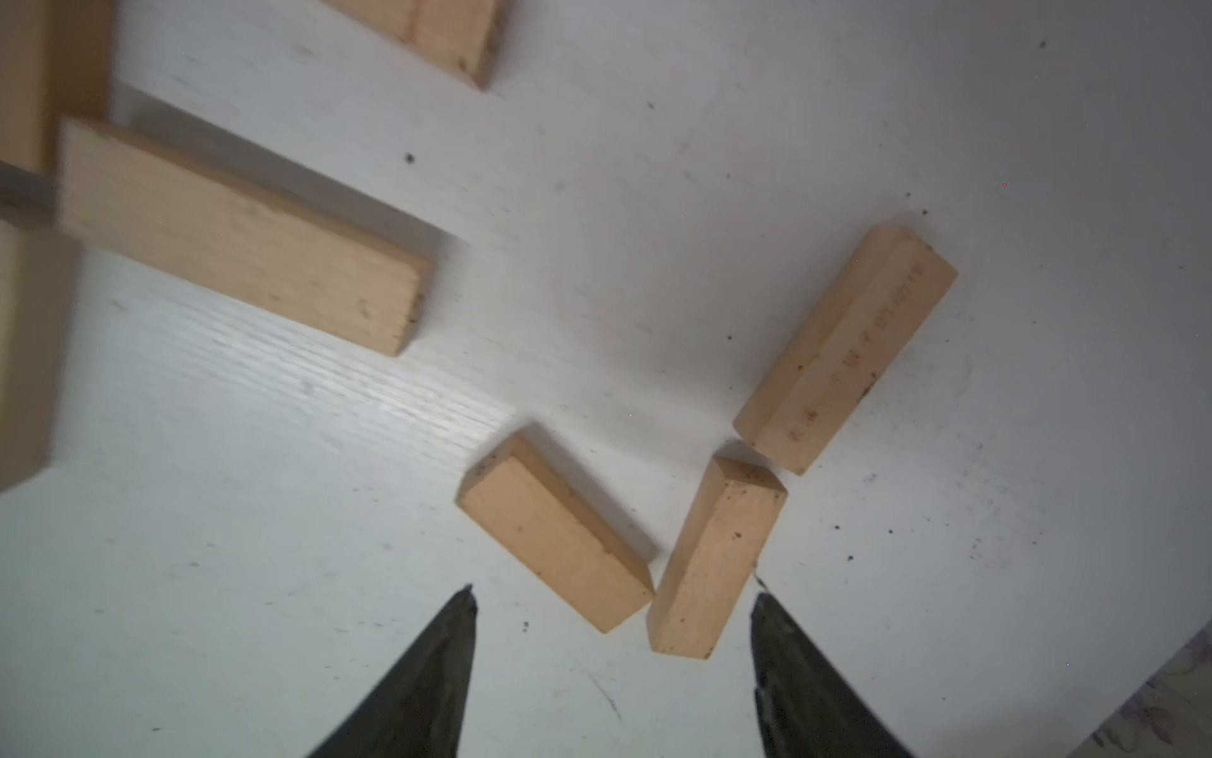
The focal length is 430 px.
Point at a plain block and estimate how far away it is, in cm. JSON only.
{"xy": [742, 496], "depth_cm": 14.3}
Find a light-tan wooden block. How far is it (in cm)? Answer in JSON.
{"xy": [894, 280], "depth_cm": 12.1}
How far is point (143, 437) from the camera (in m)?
0.124
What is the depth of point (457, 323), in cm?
12.4
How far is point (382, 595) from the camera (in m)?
0.154
